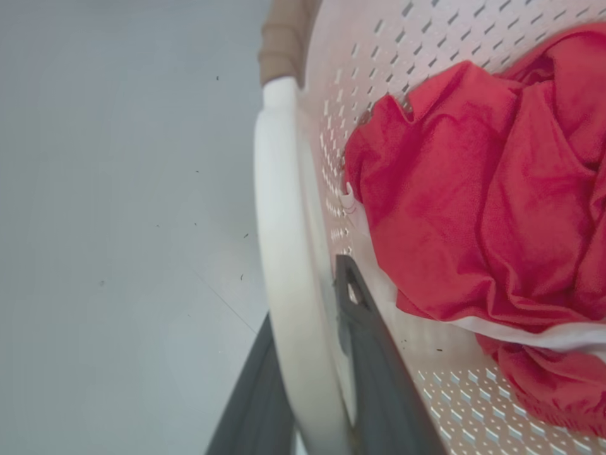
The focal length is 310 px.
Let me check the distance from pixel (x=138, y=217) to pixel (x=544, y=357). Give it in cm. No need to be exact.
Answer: 25 centimeters
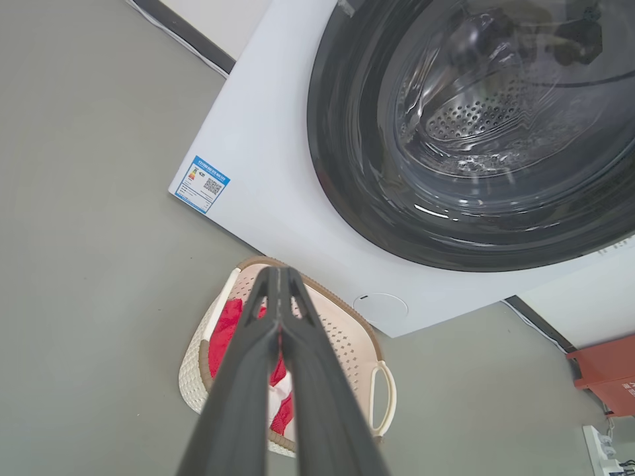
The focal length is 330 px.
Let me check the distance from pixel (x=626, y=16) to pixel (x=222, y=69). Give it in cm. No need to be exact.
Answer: 86 centimeters
